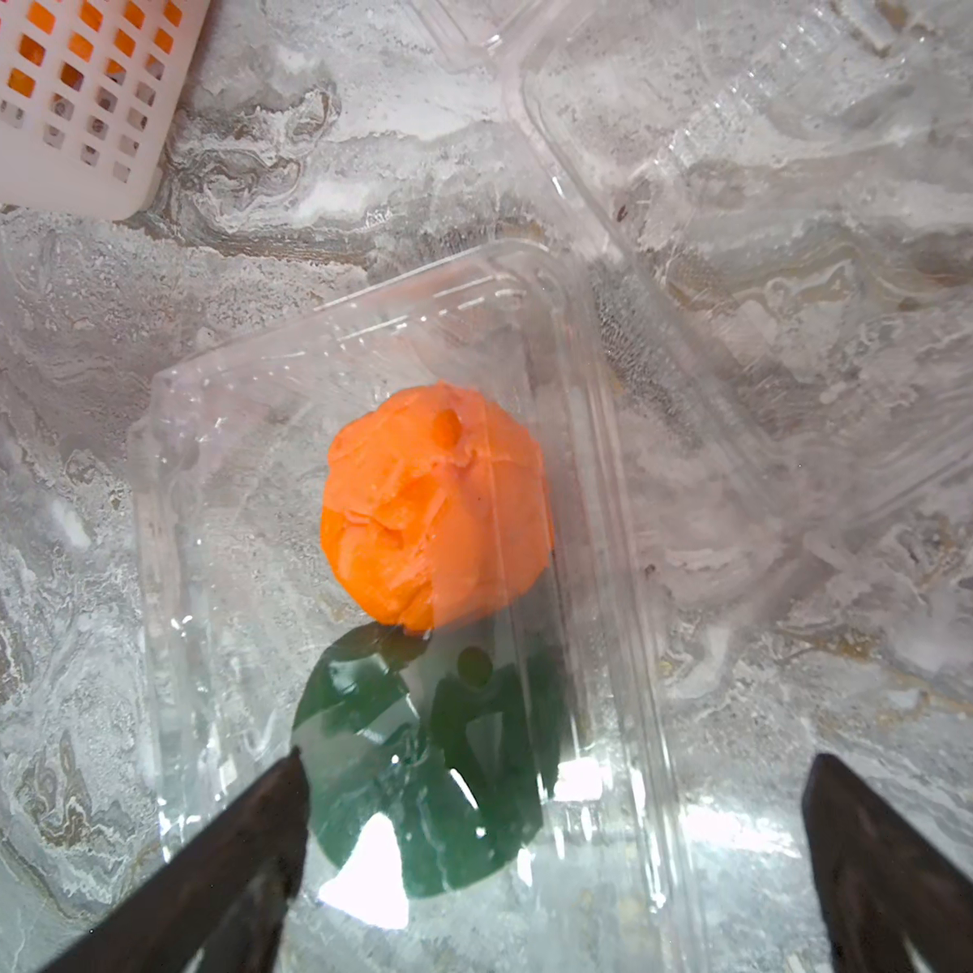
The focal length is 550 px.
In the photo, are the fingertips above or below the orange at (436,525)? below
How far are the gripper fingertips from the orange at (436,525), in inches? 2.5
